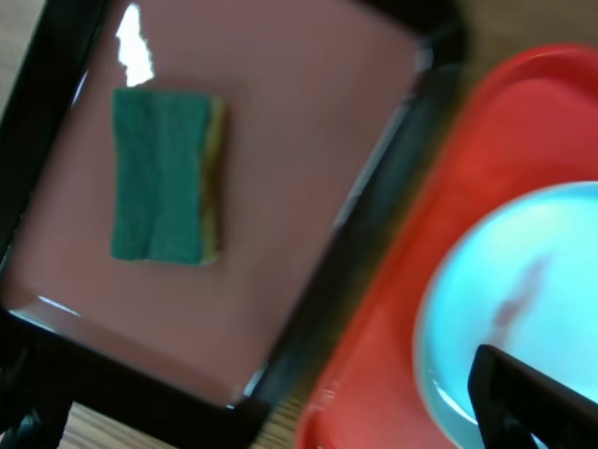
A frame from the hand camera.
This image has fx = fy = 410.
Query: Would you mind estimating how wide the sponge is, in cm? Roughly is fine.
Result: Roughly 5 cm.
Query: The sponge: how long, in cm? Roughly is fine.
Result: I'd say 9 cm.
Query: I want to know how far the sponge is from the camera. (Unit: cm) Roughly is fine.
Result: About 21 cm.
